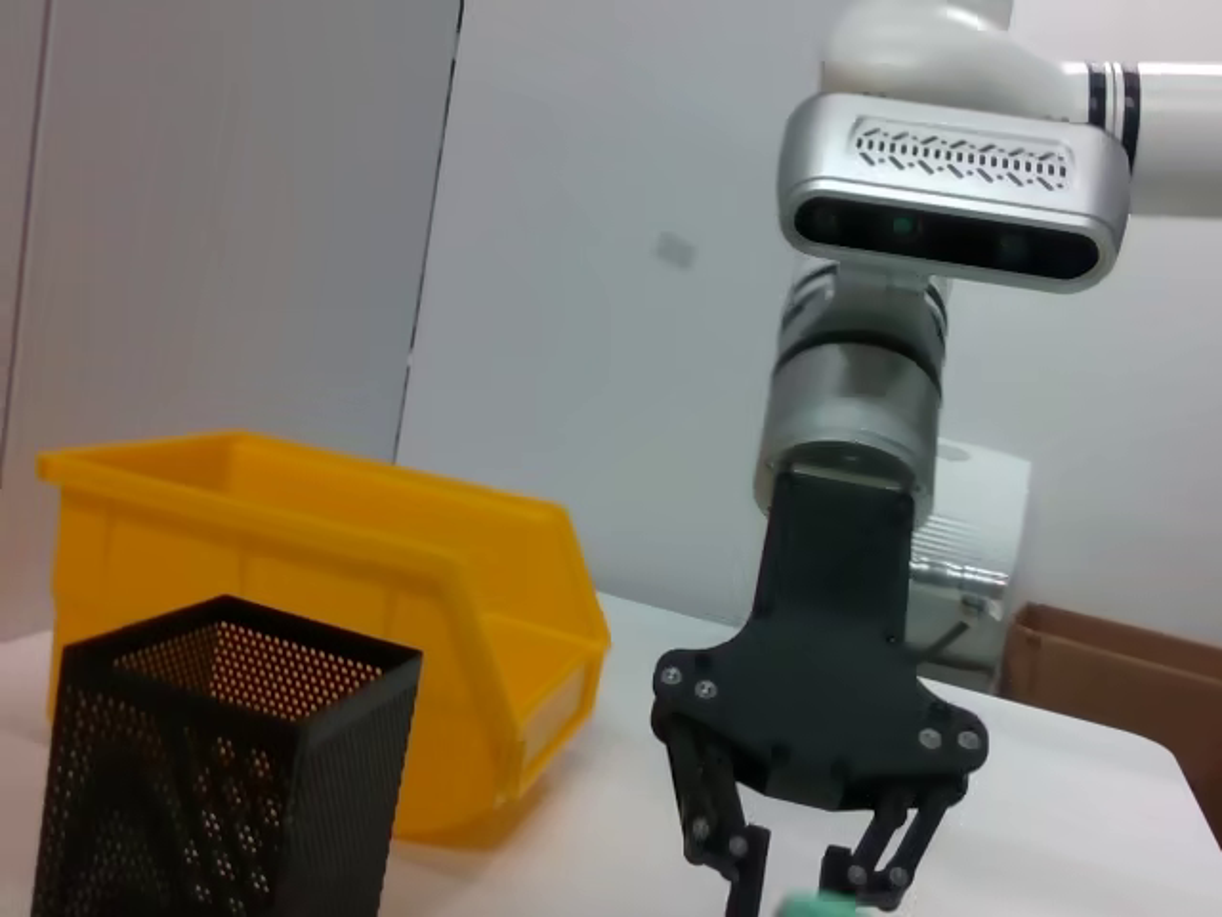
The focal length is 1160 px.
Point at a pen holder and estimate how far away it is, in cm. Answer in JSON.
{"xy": [212, 784], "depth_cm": 29.5}
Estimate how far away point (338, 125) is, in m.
0.774
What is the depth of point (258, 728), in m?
0.290
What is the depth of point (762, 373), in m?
0.882
